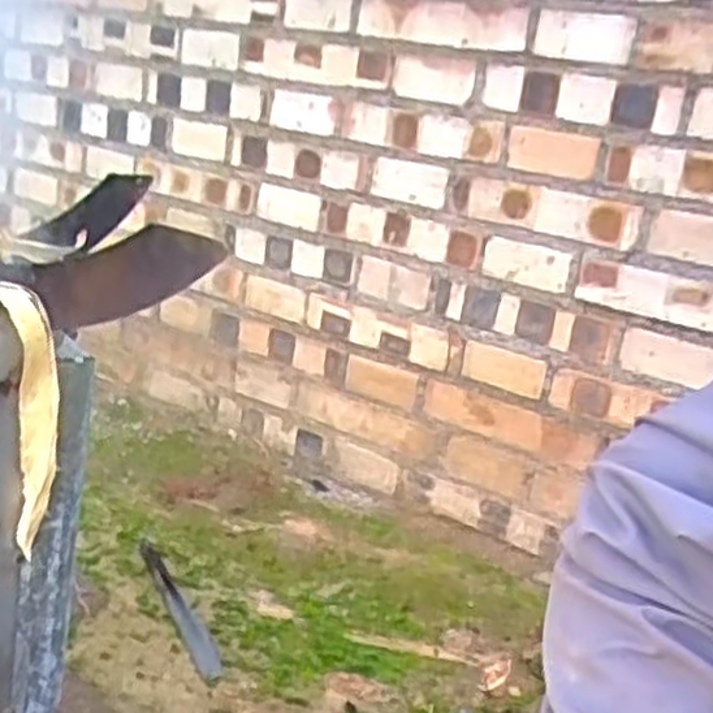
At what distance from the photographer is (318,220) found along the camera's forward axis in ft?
4.26

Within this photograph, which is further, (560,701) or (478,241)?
(478,241)

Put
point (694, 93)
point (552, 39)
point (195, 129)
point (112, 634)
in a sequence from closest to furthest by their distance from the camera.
point (112, 634), point (694, 93), point (552, 39), point (195, 129)

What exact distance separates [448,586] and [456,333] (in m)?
0.33

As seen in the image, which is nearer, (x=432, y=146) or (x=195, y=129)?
(x=432, y=146)

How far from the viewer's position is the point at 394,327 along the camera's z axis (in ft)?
4.14

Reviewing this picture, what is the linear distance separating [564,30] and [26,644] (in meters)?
0.95

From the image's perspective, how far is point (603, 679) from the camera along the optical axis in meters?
0.29

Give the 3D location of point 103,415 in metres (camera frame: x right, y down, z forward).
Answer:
(-0.411, 0.096, 1.497)

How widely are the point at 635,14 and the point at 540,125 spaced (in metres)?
0.16

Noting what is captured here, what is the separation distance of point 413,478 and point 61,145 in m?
0.83

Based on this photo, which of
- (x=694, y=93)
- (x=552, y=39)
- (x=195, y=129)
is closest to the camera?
(x=694, y=93)

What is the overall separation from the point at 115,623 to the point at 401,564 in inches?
14.25

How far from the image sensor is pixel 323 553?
3.758ft

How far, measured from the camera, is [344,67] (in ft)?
4.04

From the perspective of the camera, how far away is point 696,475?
29.5 cm

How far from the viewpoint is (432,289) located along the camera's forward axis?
48.34 inches

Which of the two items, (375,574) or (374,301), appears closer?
(375,574)

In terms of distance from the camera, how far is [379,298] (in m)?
1.27

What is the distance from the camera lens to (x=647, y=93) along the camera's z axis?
1.05 metres

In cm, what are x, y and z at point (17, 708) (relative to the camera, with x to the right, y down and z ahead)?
(-17.7, 18.3, 47.7)

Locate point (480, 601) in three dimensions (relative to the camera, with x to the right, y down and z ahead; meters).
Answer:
(0.144, 0.284, 1.067)

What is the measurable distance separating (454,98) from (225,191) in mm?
399
